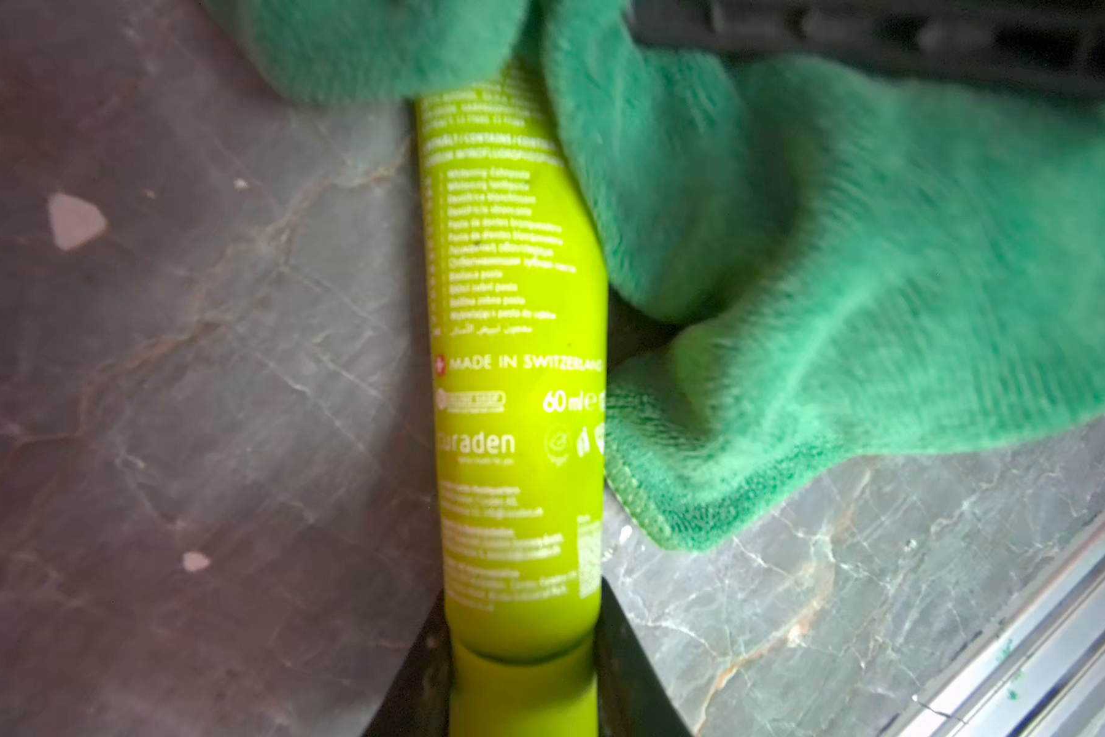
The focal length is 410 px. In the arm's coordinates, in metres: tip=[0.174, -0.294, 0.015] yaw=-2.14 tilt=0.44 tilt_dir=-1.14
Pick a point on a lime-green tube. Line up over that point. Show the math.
Lime-green tube: at (513, 254)
Where the gripper would land: (525, 599)
Gap right in the image: about -0.005 m
Gap up in the image: about 0.071 m
Image right, in the arm's axes = (cos(yaw), sin(yaw)) = (cos(-2.14), sin(-2.14)) = (-0.539, -0.842)
Image up, in the arm's axes = (-sin(yaw), cos(yaw)) = (0.842, -0.539)
Move = gap right * image right + gap up * image up = -0.005 * (-0.539, -0.842) + 0.071 * (0.842, -0.539) = (0.062, -0.034) m
Goal = tip + move = (0.174, -0.294) + (0.062, -0.034) = (0.236, -0.328) m
Distance to move = sqrt(0.062^2 + (-0.034)^2) = 0.071 m
Lined up already (within 0.02 m)? 0.071 >= 0.02, so no
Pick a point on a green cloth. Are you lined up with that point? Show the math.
Green cloth: at (865, 231)
Where the gripper would land: (525, 599)
Gap right in the image: about 0.046 m
Gap up in the image: about 0.072 m
Image right, in the arm's axes = (cos(yaw), sin(yaw)) = (cos(-2.14), sin(-2.14)) = (-0.539, -0.842)
Image up, in the arm's axes = (-sin(yaw), cos(yaw)) = (0.842, -0.539)
Move = gap right * image right + gap up * image up = 0.046 * (-0.539, -0.842) + 0.072 * (0.842, -0.539) = (0.036, -0.078) m
Goal = tip + move = (0.174, -0.294) + (0.036, -0.078) = (0.210, -0.372) m
Distance to move = sqrt(0.036^2 + (-0.078)^2) = 0.086 m
Lined up (within 0.02 m)? 0.086 >= 0.02, so no
